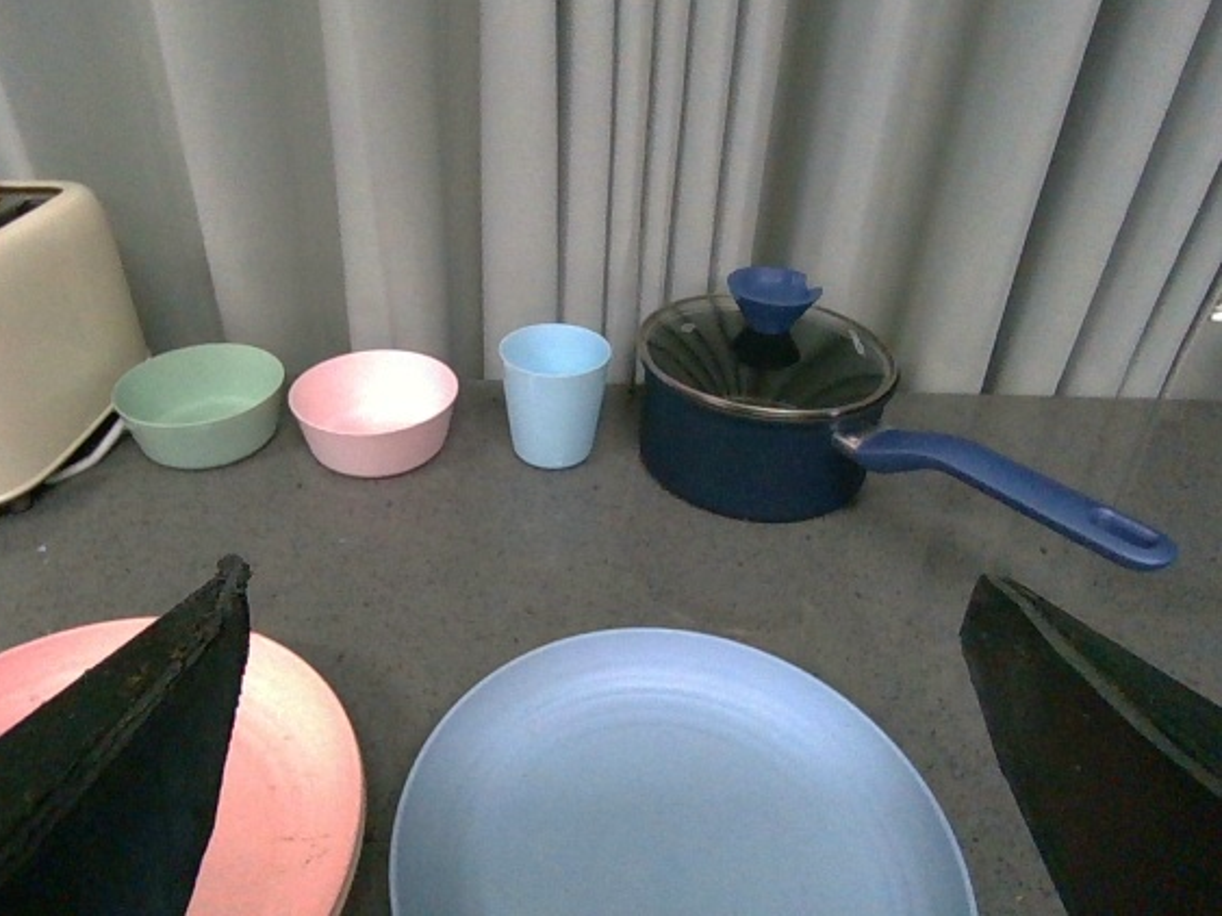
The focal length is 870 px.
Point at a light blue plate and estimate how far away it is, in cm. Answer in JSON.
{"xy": [637, 773], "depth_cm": 39.0}
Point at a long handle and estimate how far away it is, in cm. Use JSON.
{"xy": [1088, 524], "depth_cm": 41.1}
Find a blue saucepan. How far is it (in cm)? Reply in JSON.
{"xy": [767, 385], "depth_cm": 53.5}
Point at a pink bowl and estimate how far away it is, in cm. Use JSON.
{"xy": [370, 411], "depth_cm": 65.4}
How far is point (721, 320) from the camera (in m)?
0.613
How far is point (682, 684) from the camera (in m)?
0.423
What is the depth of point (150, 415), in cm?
62.4
